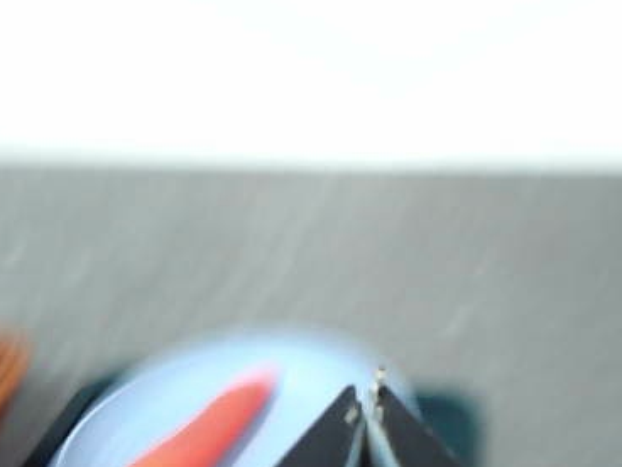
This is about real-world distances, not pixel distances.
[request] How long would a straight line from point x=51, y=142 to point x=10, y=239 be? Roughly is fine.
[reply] That's roughly 213 mm.
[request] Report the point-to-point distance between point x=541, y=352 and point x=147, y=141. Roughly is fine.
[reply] approx 527 mm
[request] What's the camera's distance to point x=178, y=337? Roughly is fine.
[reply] 568 mm.
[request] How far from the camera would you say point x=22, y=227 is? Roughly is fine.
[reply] About 744 mm from the camera.
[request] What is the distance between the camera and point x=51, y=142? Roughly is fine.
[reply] About 907 mm from the camera.
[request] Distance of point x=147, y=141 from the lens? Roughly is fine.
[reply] I'd say 869 mm.
